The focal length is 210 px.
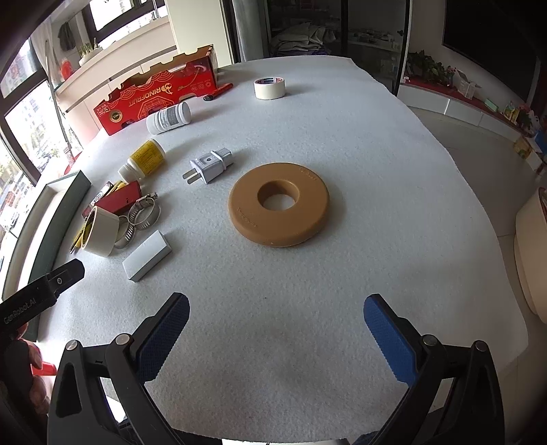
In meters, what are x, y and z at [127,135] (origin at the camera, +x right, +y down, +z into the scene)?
(-0.306, -0.203, 0.321)

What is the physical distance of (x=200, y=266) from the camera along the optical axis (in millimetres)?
163

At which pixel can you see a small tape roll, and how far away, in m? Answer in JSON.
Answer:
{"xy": [269, 88], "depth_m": 0.286}

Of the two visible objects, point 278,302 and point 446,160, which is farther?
point 446,160

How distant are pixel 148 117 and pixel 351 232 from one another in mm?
345

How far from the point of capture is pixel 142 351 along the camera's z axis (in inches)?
2.36

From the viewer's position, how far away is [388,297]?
0.136 metres

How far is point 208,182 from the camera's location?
0.682ft

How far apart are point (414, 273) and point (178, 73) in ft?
1.615

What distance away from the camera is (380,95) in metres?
0.307

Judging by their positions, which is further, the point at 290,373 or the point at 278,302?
the point at 278,302

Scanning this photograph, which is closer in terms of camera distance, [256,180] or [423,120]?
[256,180]

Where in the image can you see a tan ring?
(279, 204)

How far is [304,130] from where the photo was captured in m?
0.245

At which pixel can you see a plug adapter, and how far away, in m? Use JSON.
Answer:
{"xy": [210, 168], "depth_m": 0.200}

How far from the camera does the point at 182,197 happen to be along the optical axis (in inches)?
8.05

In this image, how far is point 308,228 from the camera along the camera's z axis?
6.06 inches

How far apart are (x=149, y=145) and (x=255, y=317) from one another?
232 mm

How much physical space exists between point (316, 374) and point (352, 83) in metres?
0.483

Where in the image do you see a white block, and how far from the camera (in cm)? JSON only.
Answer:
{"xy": [147, 257], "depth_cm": 16.0}

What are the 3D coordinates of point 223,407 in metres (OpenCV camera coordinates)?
(-0.036, 0.119, 0.105)
